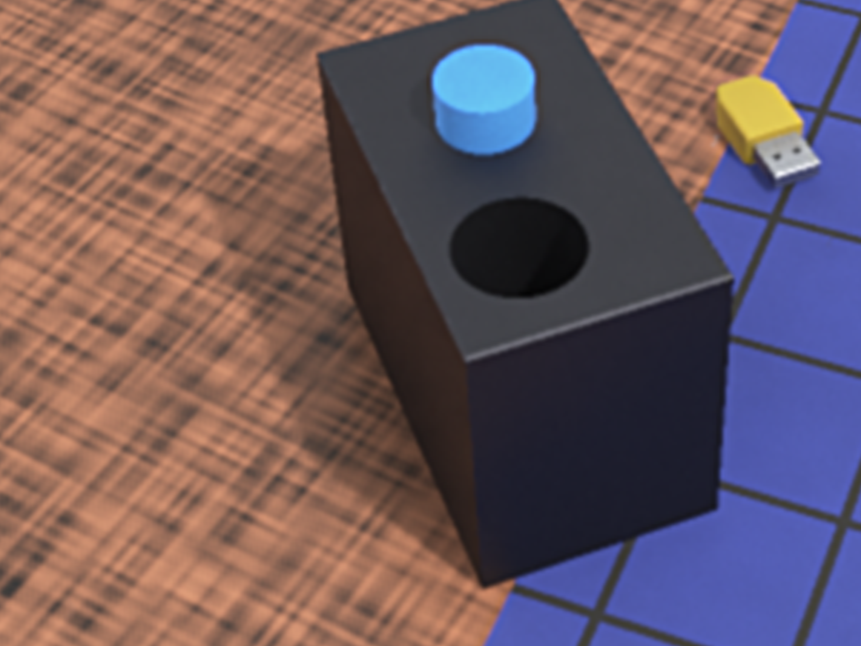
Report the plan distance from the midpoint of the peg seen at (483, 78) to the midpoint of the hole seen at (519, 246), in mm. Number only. 36
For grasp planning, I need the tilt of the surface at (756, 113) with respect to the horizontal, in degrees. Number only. 1
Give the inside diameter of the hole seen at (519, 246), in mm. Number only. 26
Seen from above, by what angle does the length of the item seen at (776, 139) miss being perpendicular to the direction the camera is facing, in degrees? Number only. 70
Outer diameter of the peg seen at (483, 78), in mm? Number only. 20
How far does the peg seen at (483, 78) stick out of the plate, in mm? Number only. 11
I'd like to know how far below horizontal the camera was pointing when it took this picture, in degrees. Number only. 48
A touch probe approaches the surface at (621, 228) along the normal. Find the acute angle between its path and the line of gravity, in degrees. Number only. 0
